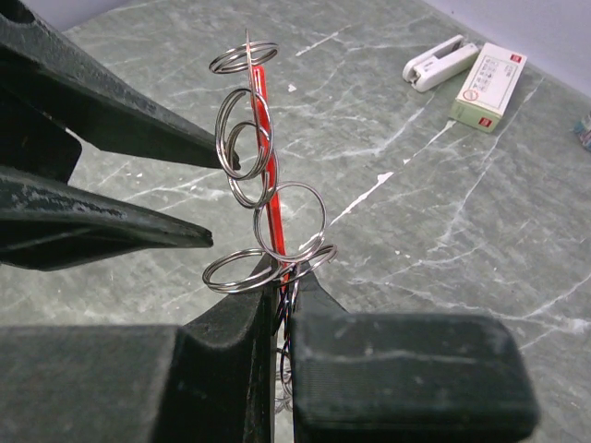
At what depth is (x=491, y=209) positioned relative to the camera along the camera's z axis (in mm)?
392

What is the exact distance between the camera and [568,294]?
348 millimetres

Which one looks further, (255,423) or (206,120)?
(206,120)

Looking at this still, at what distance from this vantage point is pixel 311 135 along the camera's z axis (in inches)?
17.40

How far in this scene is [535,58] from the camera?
0.504 metres

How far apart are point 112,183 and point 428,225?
355 millimetres

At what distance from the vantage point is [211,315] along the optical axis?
0.086m

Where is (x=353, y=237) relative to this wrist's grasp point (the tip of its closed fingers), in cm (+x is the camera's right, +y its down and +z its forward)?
(5.6, 0.3, 22.8)

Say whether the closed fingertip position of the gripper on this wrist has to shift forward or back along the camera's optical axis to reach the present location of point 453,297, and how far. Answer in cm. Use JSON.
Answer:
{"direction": "forward", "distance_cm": 19.8}

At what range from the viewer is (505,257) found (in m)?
0.366

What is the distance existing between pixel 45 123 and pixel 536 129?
1.632 feet

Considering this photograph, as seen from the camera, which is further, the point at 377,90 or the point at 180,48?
the point at 180,48

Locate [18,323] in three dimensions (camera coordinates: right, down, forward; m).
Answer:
(-0.268, 0.099, 0.340)

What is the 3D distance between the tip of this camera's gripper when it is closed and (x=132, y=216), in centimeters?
6.4

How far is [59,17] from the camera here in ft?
1.781

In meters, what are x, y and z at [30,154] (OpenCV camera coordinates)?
(-0.107, -0.025, 0.142)

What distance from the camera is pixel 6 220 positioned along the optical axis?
11.3cm

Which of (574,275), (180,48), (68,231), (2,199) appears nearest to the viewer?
(2,199)

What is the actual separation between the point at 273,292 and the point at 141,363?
0.074m

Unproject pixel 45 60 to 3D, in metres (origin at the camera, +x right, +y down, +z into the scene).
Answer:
(-0.080, -0.049, 0.111)

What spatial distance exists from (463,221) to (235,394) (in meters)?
0.378

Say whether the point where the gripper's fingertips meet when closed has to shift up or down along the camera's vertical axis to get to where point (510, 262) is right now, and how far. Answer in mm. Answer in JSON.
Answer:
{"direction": "down", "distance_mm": 27}

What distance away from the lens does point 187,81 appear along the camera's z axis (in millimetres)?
488

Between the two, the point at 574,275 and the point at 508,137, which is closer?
the point at 574,275

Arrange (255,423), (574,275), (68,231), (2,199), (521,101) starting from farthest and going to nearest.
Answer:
(521,101)
(574,275)
(68,231)
(2,199)
(255,423)

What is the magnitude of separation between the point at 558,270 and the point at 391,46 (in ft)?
1.187

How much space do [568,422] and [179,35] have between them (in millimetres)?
642
